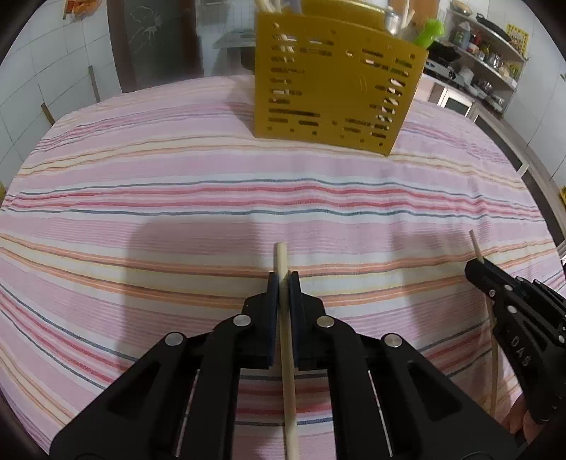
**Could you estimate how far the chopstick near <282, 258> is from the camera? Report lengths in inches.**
I'd estimate 5.0 inches.

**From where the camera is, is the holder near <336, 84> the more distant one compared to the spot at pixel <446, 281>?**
Yep

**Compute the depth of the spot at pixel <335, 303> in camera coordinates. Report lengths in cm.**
Estimated at 12.2 centimeters.

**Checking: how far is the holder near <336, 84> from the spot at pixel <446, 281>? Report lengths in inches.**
About 7.3 inches apart.

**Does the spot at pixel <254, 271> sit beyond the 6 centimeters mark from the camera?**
Yep

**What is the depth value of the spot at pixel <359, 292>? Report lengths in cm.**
12.6 centimeters, roughly.

